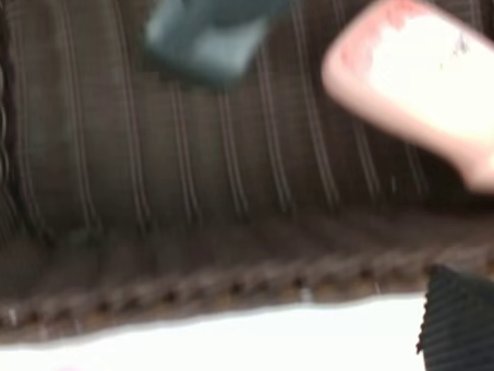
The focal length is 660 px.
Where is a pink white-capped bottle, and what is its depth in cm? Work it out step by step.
Position in the image: (435, 87)
Endpoints: (413, 143), (482, 36)
Apparent size = √((482 − 413)² + (143 − 36)²) = 127 px
Real size ≈ 5.3 cm
Distance from the camera = focal length × real size ÷ apparent size = 660 × 5.3 ÷ 127 = 27.5 cm
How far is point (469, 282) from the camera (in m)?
0.109
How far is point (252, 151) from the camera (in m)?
0.301
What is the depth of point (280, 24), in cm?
31.0
